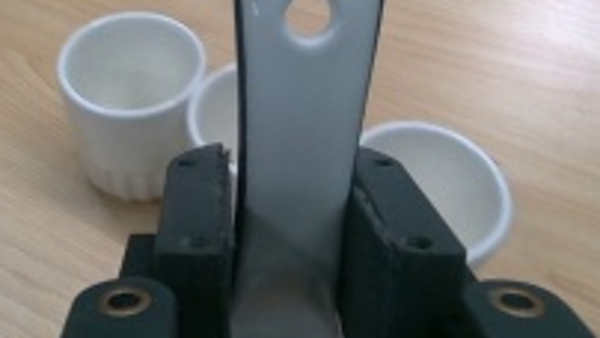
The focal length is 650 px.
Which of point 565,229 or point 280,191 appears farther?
point 565,229

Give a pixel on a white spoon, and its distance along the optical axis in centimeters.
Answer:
[307,87], 8.8 centimeters

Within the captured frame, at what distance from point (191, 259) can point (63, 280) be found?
8.87 inches

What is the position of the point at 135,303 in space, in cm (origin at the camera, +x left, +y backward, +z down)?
(1.8, -7.0, 1.5)

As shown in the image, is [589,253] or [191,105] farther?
[589,253]

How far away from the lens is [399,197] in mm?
90

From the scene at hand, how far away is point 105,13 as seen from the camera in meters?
0.377

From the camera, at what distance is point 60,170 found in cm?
30.8

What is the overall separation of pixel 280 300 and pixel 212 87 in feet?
0.584

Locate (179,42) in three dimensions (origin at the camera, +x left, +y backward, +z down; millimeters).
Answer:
(54, -283, -56)

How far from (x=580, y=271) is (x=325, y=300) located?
250 millimetres

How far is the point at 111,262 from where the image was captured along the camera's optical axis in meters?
0.283

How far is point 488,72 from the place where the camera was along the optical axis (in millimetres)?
383

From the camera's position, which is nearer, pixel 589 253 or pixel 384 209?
pixel 384 209

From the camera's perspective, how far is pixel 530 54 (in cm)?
39.6

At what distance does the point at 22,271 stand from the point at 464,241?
0.611ft

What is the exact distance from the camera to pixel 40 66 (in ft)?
1.135

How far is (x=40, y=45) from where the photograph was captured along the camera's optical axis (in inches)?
14.02
